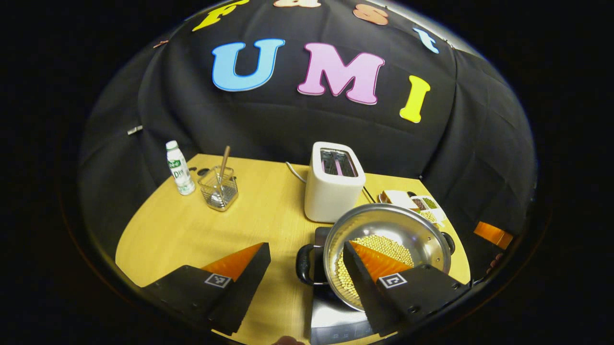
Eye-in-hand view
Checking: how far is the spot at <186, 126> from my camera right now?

approx. 55.7 centimetres

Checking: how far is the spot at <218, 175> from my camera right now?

approx. 40.5 centimetres

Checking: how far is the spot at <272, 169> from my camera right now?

approx. 60.5 centimetres

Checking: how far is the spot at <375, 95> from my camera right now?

approx. 55.3 centimetres

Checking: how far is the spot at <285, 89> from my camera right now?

approx. 54.8 centimetres

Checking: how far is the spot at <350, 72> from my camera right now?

approx. 49.0 centimetres

